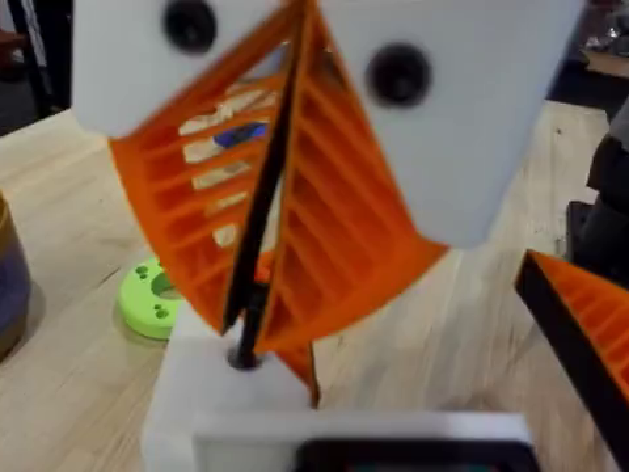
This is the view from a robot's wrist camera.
### Which one is more distant from the lens: the spot at pixel [50, 95] or the holder at pixel [215, 392]?
spot at pixel [50, 95]

### Which one is more distant from the lens: the spot at pixel [110, 287] or the spot at pixel [136, 42]?
spot at pixel [110, 287]

### Which one is more distant from the lens: the spot at pixel [591, 278] or the spot at pixel [174, 430]?
spot at pixel [591, 278]

### Which one is more distant from the lens: the spot at pixel [502, 131] or the spot at pixel [173, 122]?
spot at pixel [173, 122]

### For the log: distance between the spot at pixel [110, 287] and the holder at pixel [215, 392], in cm? Leave out the unit.
32.9

### how far away is the spot at pixel [174, 430] from the spot at pixel [173, 122]
Report lengths in cm. Leave out the unit.
7.4

